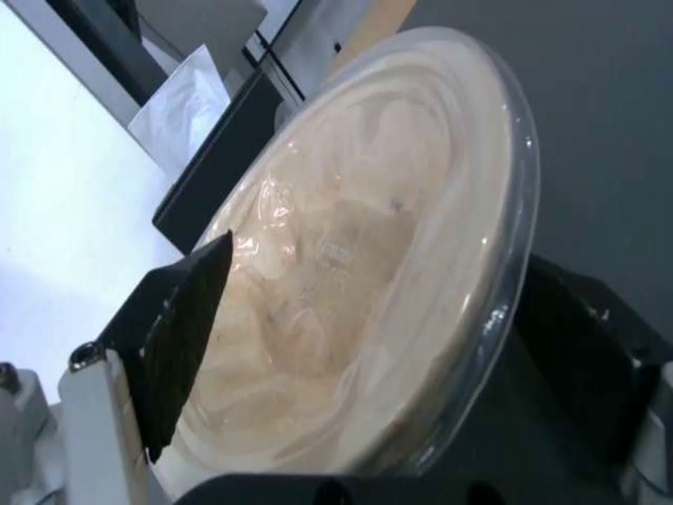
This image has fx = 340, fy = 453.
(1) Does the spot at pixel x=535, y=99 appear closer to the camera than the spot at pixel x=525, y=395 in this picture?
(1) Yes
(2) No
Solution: 2
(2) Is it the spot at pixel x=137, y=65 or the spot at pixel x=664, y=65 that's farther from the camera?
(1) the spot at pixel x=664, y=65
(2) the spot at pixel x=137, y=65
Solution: 2
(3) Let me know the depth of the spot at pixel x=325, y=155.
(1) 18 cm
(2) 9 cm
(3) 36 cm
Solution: 1
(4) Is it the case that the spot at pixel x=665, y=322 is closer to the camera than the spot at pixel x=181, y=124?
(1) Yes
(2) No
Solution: 1
